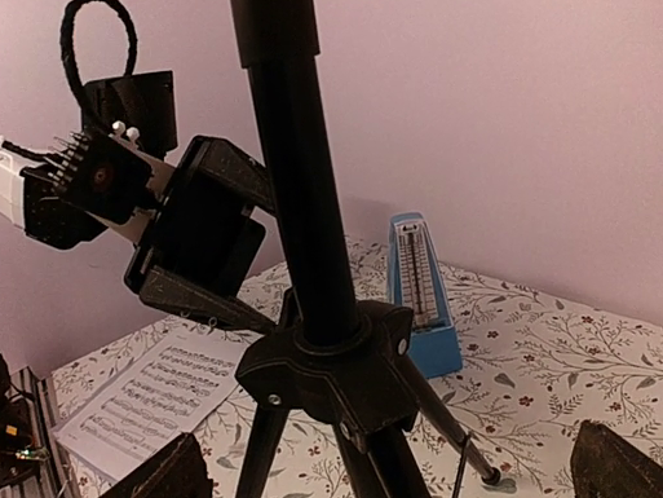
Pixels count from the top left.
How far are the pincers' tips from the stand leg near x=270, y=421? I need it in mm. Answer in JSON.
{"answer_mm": 62}
